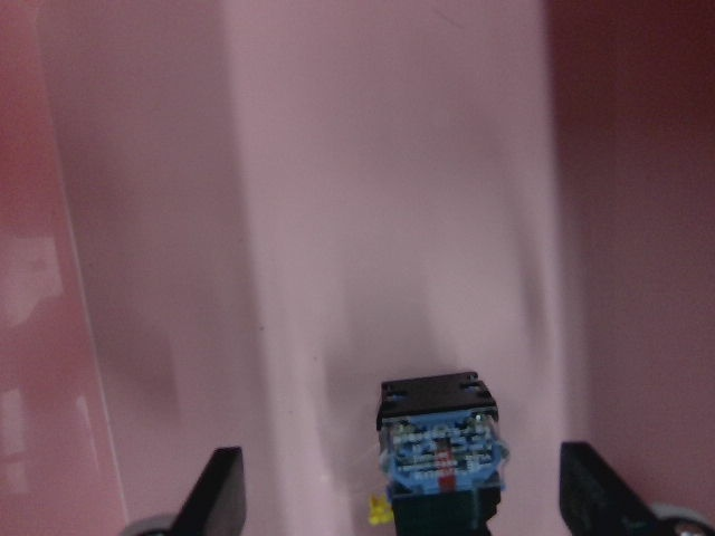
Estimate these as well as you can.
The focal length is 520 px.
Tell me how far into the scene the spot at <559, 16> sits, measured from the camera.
Roughly 15.5 cm
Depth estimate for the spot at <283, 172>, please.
Roughly 16.4 cm
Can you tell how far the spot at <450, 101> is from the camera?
Roughly 16.0 cm
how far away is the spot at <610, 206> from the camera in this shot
Roughly 16.3 cm
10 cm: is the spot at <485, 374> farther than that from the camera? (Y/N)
Y
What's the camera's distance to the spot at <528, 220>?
Roughly 16.4 cm
